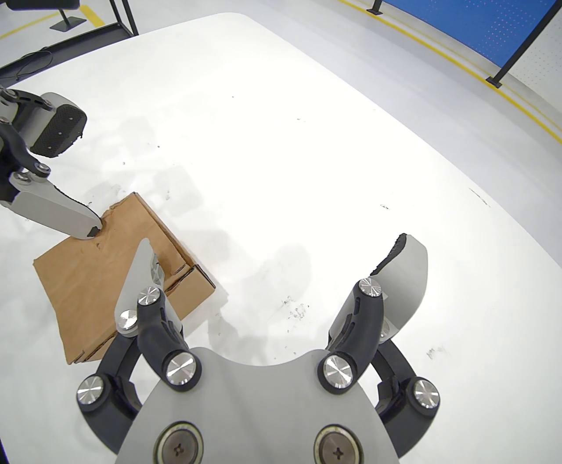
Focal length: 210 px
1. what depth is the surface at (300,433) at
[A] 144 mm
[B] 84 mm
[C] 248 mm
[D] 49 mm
D
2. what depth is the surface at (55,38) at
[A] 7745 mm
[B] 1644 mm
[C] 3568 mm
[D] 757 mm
B
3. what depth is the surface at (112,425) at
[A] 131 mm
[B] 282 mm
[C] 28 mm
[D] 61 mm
D
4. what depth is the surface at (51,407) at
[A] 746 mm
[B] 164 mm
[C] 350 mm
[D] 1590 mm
B
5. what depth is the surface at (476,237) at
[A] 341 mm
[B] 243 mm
B
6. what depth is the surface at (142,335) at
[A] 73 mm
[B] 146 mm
A
